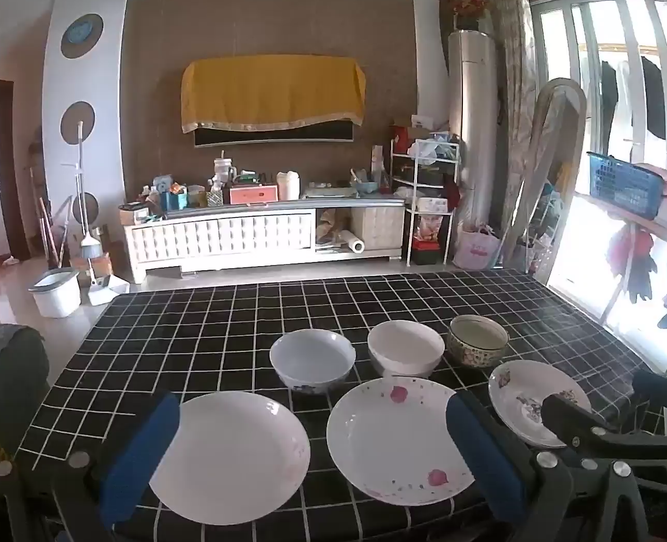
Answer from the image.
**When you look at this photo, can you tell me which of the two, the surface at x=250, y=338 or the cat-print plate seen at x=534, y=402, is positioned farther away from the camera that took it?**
surface at x=250, y=338

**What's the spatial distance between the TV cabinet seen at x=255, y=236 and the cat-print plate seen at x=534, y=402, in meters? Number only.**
1.68

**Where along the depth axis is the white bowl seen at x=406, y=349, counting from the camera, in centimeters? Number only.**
48

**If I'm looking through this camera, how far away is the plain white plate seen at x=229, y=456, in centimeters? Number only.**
30

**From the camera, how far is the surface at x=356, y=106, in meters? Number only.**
1.94

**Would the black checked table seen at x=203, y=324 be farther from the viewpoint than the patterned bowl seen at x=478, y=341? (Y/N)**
Y

